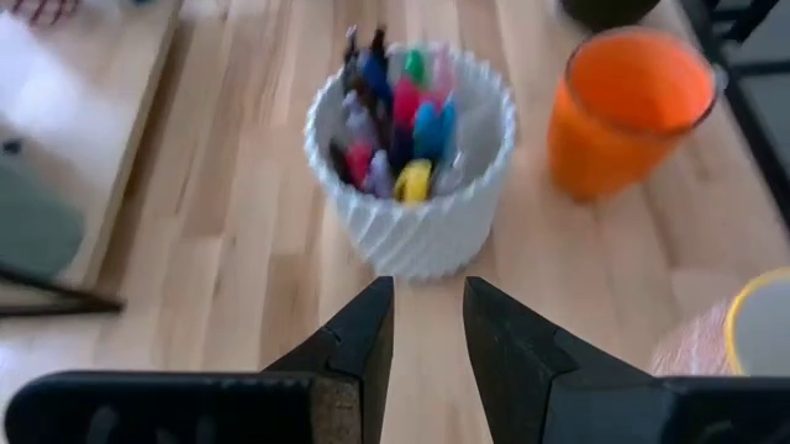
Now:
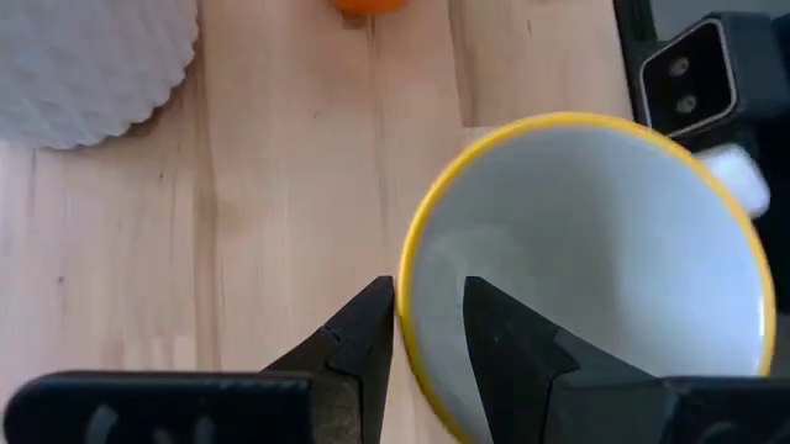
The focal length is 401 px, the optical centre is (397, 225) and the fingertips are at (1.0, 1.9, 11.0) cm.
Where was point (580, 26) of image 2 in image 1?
[738, 196]
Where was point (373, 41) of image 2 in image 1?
[596, 213]
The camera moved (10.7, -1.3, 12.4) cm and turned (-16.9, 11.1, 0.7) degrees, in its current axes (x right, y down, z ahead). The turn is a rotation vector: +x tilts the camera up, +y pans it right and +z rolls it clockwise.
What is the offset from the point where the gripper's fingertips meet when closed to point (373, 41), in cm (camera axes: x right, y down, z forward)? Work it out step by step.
Match in image 1: (596, 213)
Lens distortion: small
Corrected for the turn = (596, 213) rotated by (16.9, -11.1, -0.7) degrees = (513, 93)
Disparity in x = 513 - 373 = 140 px
Pixels from centre = 513 - 397 = 116 px
Depth = (focal length × move right - pixels from centre × move ahead) / disparity = (401 × 10.7 - 116 × 12.4) / 140 = (4290.7 - 1438.4) / 140 = 2852.3 / 140 = 20.4 cm
Right of the camera = (x - centre x) × depth / focal length = (373 - 397) × 20.4 / 401 = -1.2 cm
Down from the camera = (y - centre y) × depth / focal length = (41 - 225) × 20.4 / 401 = -9.4 cm
From the fingertips = (right, down, depth) - fingertips = (-1.2, -9.4, 20.4) - (1.0, 1.9, 11.0) = (-2.2, -11.3, 9.4) cm
Is that point where the fingertips would close? no
